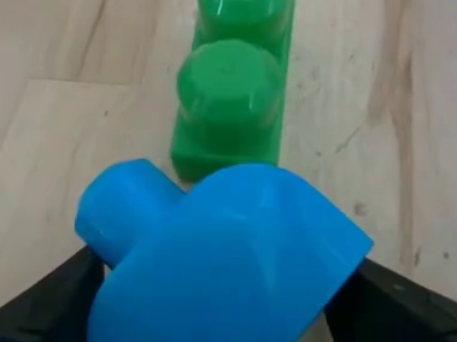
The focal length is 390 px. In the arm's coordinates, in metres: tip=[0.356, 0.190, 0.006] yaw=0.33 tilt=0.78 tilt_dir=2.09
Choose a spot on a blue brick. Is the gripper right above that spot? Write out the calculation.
Blue brick: pixel (216, 282)
Going straight down, the gripper lands at: (212, 261)
Error right in the picture ~ 0.005 m
Error up in the picture ~ -0.013 m
Picture right, in the arm's axes = (cos(yaw), sin(yaw)) = (cos(0.33), sin(0.33)) = (0.946, 0.324)
Picture up, in the arm's axes = (-sin(yaw), cos(yaw)) = (-0.324, 0.946)
Move = error right * picture right + error up * picture up = 0.005 * (0.946, 0.324) + (-0.013) * (-0.324, 0.946) = (0.009, -0.011) m
New position = tip + move = (0.356, 0.190) + (0.009, -0.011) = (0.365, 0.179) m
Distance to move = sqrt(0.009**2 + (-0.011)**2) = 0.014 m
Lined up (within 0.02 m)? 0.014 < 0.02, so yes
